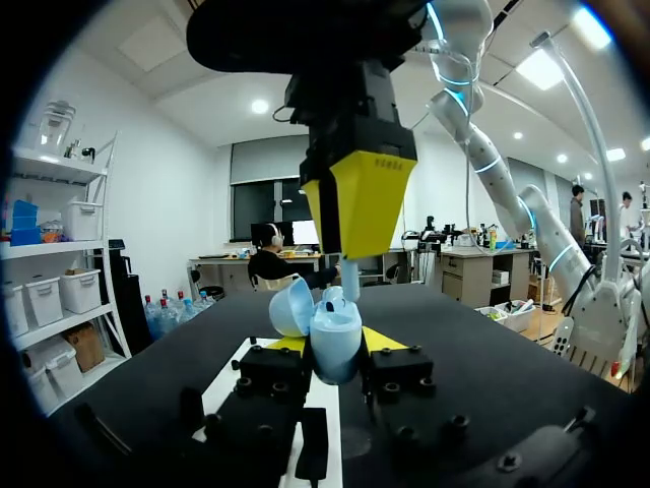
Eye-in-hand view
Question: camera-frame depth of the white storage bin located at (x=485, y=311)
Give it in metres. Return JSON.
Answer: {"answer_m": 1.30}

